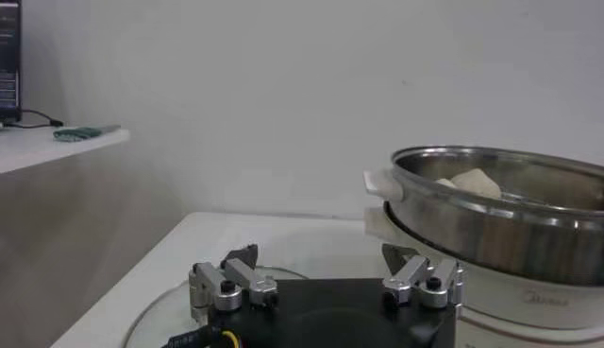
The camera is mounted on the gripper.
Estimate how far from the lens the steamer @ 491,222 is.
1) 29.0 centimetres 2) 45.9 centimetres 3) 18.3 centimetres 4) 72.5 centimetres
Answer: 1) 29.0 centimetres
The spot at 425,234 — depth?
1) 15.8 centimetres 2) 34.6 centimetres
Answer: 2) 34.6 centimetres
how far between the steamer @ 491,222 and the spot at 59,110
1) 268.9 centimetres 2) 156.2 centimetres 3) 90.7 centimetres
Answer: 3) 90.7 centimetres
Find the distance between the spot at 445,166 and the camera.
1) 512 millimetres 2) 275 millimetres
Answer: 1) 512 millimetres
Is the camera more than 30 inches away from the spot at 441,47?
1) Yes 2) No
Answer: 2) No
